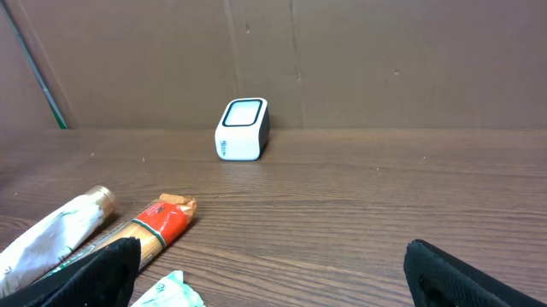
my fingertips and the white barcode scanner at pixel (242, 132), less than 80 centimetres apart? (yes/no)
Yes.
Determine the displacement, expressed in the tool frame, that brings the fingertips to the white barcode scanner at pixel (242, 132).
5.7 centimetres to the left, then 11.1 centimetres down, then 41.5 centimetres forward.
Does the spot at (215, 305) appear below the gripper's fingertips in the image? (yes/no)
Yes.
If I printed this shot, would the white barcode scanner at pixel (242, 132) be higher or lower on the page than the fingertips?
Higher.
